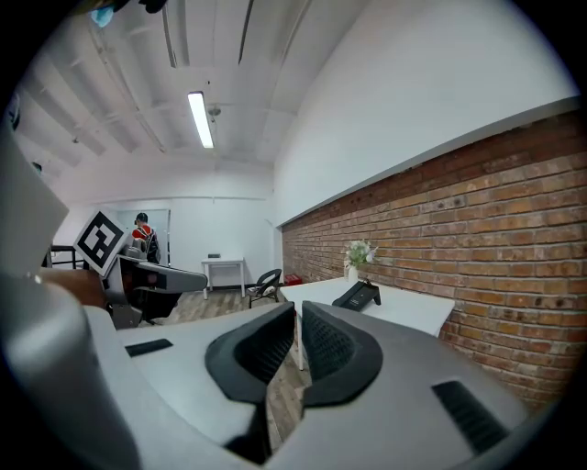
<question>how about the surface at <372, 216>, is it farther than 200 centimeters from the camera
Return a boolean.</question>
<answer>False</answer>
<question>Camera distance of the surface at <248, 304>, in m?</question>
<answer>The depth is 2.186 meters.</answer>
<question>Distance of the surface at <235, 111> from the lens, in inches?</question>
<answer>Approximately 67.9 inches.</answer>
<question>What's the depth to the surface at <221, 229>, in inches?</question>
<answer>I'd estimate 116.1 inches.</answer>
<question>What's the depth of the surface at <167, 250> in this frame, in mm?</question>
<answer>The surface at <167, 250> sits about 2605 millimeters away.</answer>
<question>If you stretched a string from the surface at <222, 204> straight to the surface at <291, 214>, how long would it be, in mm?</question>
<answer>roughly 1906 millimeters</answer>
